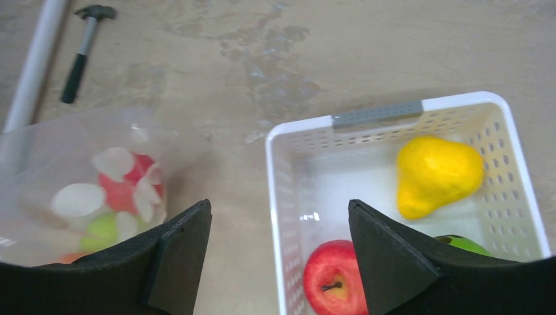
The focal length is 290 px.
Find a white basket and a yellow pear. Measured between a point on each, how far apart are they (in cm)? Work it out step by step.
White basket: at (288, 128), depth ~ 26.8 cm
Yellow pear: at (436, 174), depth ~ 24.9 cm
Offset across the image ~ 13.6 cm
Depth offset = 26.8 - 24.9 = 1.9 cm
Straight-line distance = sqrt(offset across the image**2 + depth offset**2) = sqrt(13.6**2 + 1.9**2) = 13.7 cm
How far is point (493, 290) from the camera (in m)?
0.050
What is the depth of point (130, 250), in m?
0.083
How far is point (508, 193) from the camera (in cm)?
23.8
